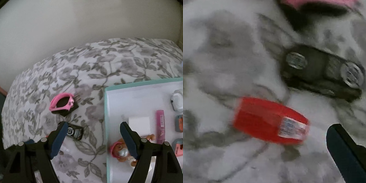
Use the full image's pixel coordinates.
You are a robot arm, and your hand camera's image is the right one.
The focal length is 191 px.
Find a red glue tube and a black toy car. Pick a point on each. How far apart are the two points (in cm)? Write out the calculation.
Red glue tube: at (270, 123), depth ≈ 12.4 cm
Black toy car: at (322, 72), depth ≈ 13.0 cm
Gap in the image plane ≈ 5.2 cm
Depth gap = 13.0 - 12.4 = 0.6 cm
Distance = sqrt(gap in the image plane^2 + depth gap^2) = sqrt(5.2^2 + 0.6^2) = 5.2 cm
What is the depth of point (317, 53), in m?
0.137
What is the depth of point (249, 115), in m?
0.124
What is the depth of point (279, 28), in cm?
16.1
